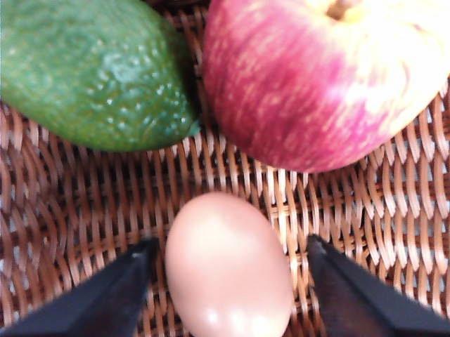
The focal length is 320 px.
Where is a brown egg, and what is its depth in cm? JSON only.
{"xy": [227, 268], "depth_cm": 9.9}
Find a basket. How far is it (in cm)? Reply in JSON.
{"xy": [77, 203], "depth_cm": 13.1}
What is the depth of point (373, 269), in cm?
14.3
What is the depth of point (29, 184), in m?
0.121
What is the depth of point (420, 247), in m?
0.125
